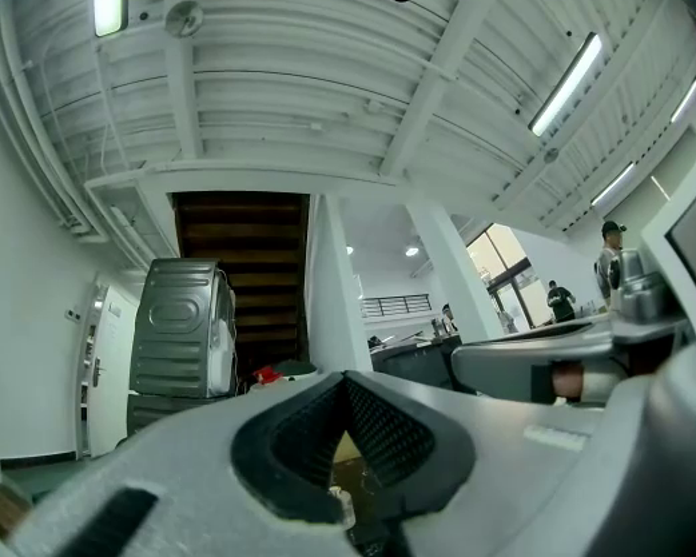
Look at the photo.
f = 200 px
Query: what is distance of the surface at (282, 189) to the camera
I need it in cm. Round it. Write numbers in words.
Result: One hundred fifty centimetres.
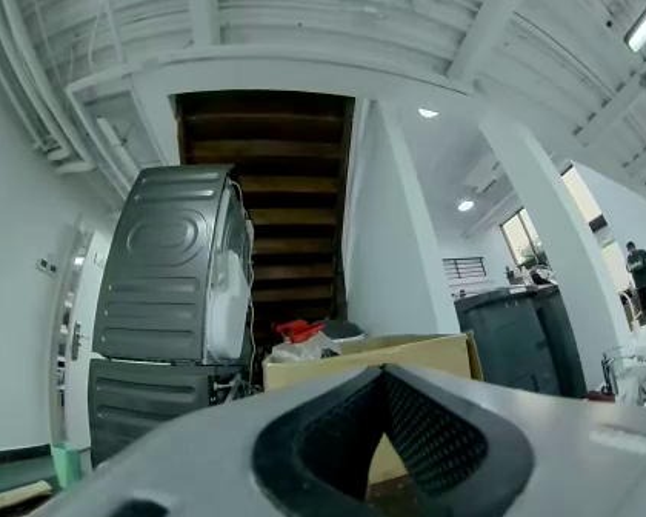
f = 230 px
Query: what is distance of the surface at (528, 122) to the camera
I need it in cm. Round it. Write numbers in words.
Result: One hundred forty centimetres.
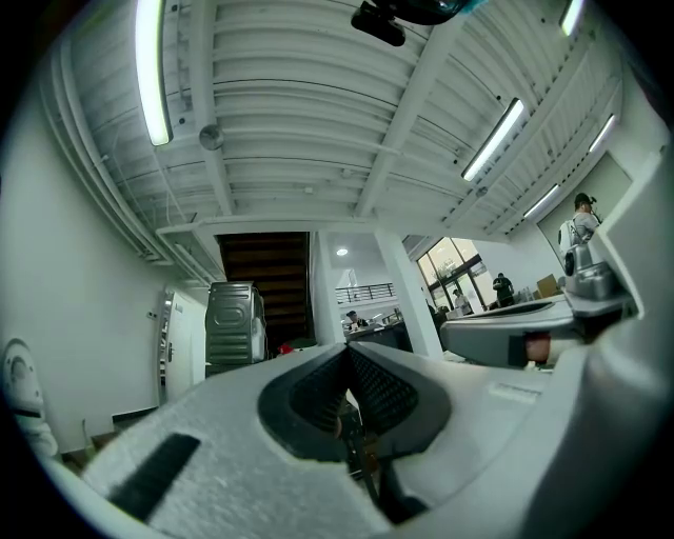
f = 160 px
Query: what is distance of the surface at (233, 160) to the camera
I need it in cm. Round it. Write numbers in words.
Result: One hundred eighteen centimetres.
